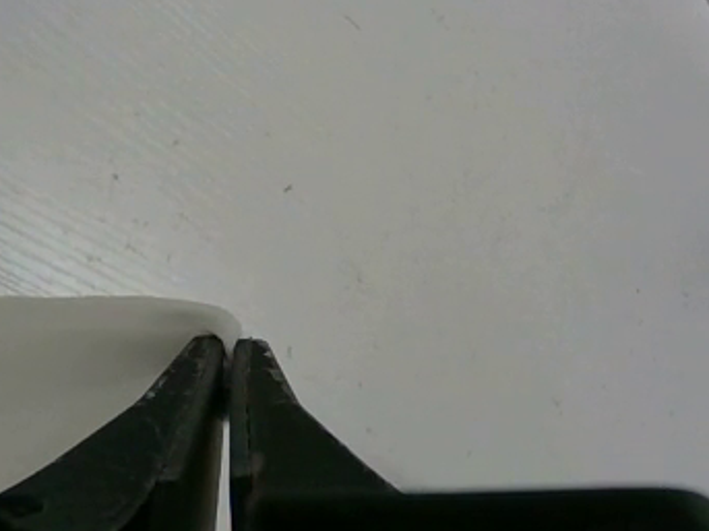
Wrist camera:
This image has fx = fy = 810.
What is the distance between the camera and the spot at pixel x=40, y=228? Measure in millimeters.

243 mm

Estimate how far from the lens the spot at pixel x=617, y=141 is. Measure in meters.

0.538 m

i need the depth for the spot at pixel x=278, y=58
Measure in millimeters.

322 mm

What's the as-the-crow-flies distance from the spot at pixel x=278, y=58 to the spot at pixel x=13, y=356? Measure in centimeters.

15.9 cm

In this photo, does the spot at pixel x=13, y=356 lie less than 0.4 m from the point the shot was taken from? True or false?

True

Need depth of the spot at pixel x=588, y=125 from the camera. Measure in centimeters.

51.1 cm

